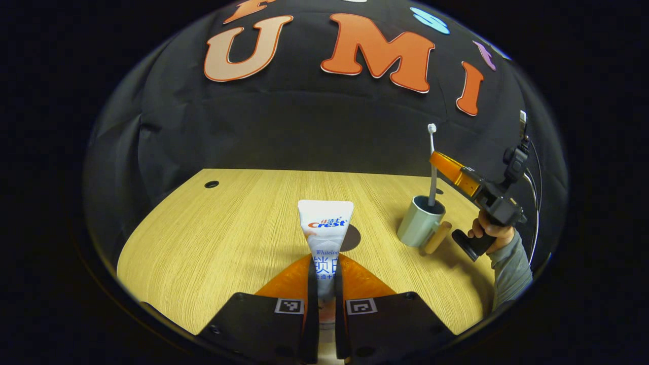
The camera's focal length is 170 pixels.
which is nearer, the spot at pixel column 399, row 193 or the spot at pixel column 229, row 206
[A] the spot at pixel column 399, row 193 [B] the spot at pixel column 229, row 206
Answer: B
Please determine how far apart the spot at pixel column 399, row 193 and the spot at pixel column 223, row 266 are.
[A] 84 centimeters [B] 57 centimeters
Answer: B
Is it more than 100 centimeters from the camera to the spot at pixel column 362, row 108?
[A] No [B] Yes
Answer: A
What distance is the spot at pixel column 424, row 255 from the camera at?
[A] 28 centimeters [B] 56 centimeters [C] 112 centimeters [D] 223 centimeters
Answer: A
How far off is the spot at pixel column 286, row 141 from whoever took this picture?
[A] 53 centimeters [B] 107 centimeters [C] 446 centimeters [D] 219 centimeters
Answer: A
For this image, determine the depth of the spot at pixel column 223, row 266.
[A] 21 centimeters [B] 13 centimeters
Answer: A
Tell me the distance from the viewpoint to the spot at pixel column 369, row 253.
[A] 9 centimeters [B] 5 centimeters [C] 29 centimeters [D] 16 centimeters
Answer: C
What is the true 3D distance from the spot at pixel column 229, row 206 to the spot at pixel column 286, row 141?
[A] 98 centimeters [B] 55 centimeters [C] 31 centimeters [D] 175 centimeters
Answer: C
